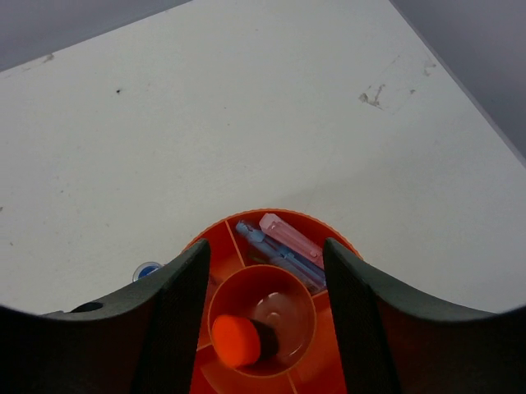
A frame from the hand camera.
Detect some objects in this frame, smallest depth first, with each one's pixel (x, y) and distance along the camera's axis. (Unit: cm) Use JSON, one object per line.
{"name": "orange cap", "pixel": [236, 340], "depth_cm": 18.3}
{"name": "pink plastic pen", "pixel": [273, 226], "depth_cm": 21.7}
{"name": "blue plastic pen", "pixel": [312, 276], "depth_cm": 23.8}

